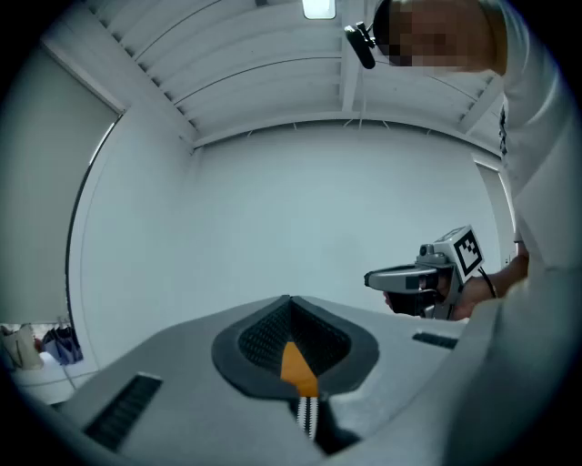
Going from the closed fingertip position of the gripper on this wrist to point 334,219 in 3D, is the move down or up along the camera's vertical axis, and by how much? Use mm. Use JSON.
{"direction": "up", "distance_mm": 162}

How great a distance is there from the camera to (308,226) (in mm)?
1199

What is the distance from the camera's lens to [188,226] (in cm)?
139.8

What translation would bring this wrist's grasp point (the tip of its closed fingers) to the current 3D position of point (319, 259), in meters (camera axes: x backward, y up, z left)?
(-1.010, -0.179, -0.228)

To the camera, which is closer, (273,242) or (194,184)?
(273,242)

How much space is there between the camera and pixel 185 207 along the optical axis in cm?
143.3

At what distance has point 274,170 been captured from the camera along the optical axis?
138.5 centimetres

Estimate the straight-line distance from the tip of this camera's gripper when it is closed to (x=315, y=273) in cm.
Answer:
104.9

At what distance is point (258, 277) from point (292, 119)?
1745mm

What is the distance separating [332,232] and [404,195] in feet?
2.799

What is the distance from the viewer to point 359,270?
1.048 metres

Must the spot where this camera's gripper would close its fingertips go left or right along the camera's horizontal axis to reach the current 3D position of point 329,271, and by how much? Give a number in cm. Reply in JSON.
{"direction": "right", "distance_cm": 30.7}

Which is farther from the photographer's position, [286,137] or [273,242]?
[286,137]

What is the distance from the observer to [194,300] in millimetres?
1189

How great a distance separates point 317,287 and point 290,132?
1759 mm

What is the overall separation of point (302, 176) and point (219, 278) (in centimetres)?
130.7

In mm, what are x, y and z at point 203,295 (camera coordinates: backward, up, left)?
(-1192, -648, 902)

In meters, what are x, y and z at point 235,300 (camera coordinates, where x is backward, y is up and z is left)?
(-1.140, -0.635, 0.511)

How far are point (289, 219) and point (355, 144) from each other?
3.802 feet

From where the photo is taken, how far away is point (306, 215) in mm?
1225

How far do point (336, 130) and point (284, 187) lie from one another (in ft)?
3.313

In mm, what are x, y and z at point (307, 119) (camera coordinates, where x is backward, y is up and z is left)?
(-1333, 1313, -191)

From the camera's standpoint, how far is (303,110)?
4.224 feet

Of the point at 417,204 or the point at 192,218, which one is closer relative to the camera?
the point at 417,204

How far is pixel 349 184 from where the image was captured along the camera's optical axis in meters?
1.230
